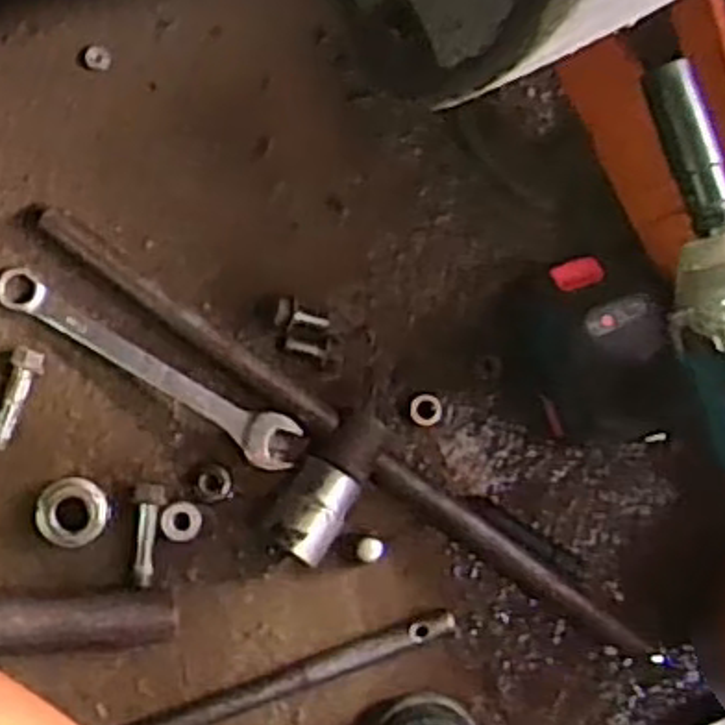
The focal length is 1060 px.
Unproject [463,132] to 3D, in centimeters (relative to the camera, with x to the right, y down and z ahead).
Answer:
(6.4, -15.0, 69.3)

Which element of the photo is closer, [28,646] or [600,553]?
[28,646]

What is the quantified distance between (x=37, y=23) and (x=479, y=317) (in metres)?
0.332

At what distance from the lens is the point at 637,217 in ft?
2.231

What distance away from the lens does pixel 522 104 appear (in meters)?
0.713

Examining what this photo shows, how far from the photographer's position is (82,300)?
25.31 inches

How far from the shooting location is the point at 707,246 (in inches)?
18.98

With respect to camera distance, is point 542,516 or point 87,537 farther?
point 542,516

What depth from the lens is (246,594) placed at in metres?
0.649

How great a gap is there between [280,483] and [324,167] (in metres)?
0.204

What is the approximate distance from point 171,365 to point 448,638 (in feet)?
0.796

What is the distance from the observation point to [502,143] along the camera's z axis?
0.691m

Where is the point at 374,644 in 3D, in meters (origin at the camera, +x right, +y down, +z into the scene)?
(0.006, 0.173, 0.656)

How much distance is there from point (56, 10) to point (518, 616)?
478 millimetres

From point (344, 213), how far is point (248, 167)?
0.068 meters

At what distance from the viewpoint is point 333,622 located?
0.659 metres

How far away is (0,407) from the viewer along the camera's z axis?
61.9cm

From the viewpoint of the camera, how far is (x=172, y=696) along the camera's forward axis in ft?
2.079

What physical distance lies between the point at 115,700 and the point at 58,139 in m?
0.339

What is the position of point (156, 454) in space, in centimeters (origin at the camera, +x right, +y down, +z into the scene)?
(-12.7, 5.5, 64.3)
